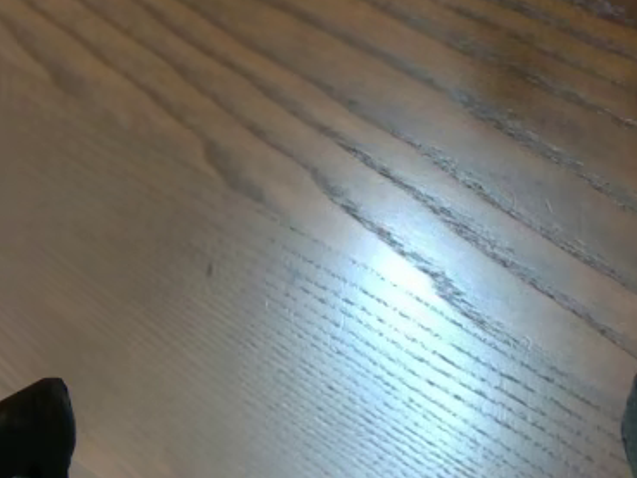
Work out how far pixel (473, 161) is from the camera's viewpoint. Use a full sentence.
The camera sees pixel (473, 161) at a depth of 150 millimeters.
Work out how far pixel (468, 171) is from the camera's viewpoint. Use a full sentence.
The camera sees pixel (468, 171) at a depth of 151 millimeters.
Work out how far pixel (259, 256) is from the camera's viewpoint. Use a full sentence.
The camera sees pixel (259, 256) at a depth of 198 millimeters.
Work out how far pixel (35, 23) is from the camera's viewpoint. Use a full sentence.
The camera sees pixel (35, 23) at a depth of 220 millimeters.
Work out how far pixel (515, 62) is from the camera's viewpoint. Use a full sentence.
The camera sees pixel (515, 62) at a depth of 137 millimeters.
